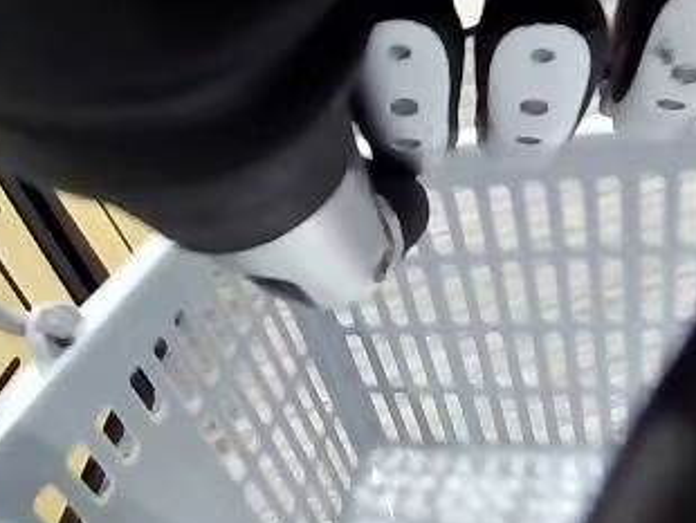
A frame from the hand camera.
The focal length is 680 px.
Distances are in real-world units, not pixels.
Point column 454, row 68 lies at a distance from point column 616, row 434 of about 31.0 cm.
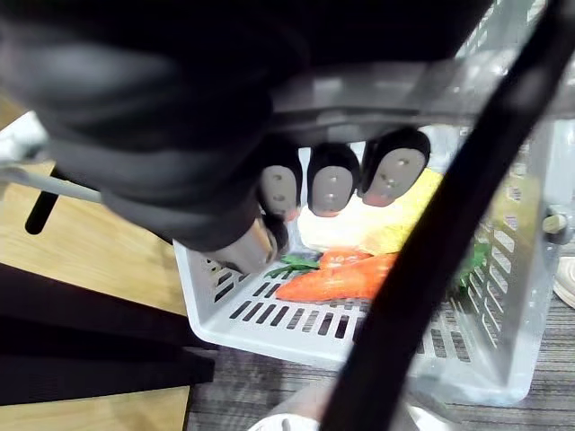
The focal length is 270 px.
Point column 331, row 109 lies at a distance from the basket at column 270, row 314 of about 27.5 cm.
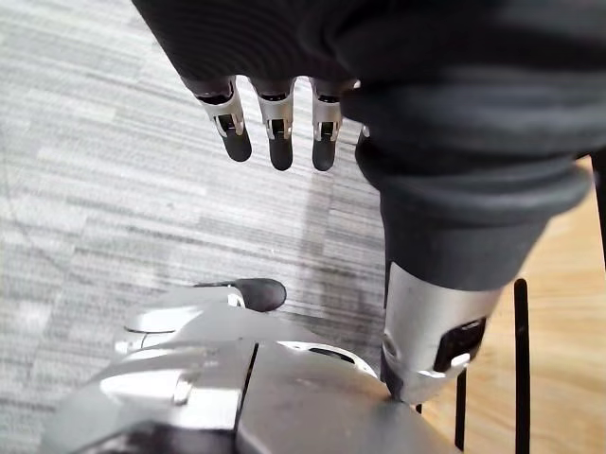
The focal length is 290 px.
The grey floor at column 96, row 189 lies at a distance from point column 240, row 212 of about 27.7 cm.
